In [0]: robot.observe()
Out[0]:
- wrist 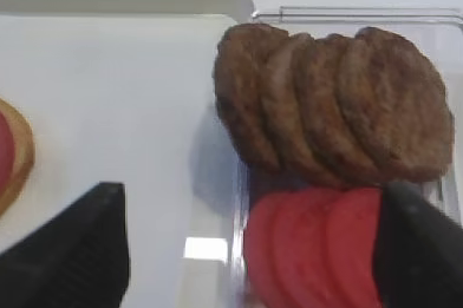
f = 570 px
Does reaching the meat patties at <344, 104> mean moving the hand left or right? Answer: right
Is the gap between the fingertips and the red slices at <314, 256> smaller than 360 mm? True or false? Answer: true
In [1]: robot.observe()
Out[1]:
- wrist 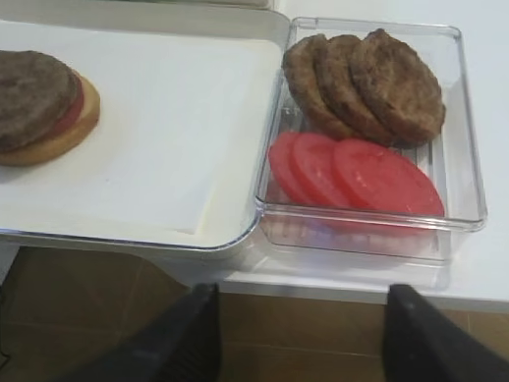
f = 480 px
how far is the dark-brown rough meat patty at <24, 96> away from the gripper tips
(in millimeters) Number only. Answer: 308
